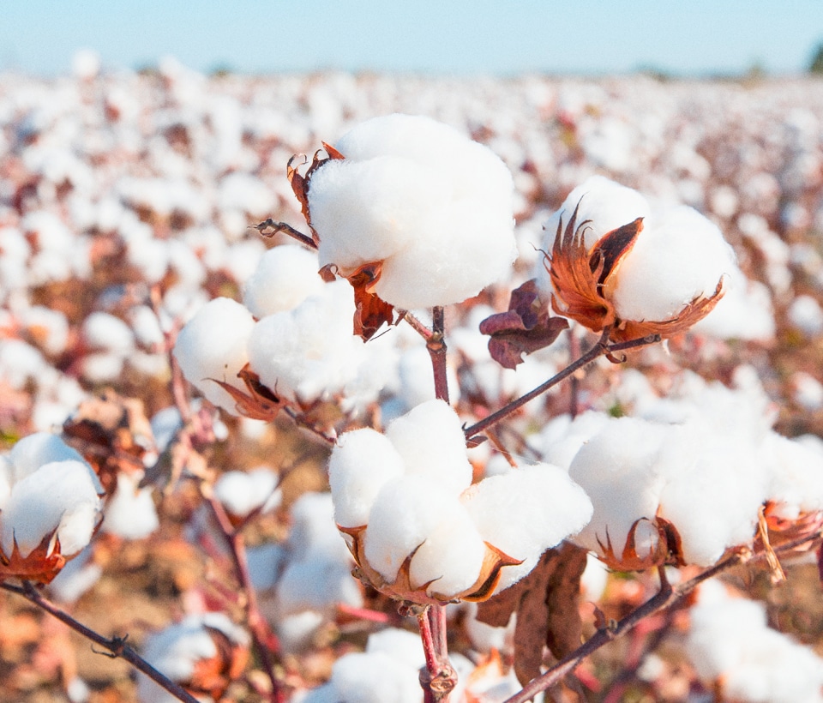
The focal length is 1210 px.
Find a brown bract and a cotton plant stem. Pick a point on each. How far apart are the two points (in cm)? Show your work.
Brown bract: at (421, 590), depth: about 38.2 cm
Cotton plant stem: at (560, 377), depth: about 42.9 cm
Gap across the image: about 8.3 cm
Depth gap = 42.9 - 38.2 = 4.7 cm
Straight-line distance = sqrt(gap across the image^2 + depth gap^2) = sqrt(8.3^2 + 4.7^2) = 9.5 cm
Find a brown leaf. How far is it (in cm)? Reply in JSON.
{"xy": [541, 609], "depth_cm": 49.4}
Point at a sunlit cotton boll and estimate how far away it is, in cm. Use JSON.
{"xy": [415, 210], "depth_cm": 38.4}
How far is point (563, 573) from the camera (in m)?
0.500
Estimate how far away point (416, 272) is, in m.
0.392
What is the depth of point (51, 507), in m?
0.466
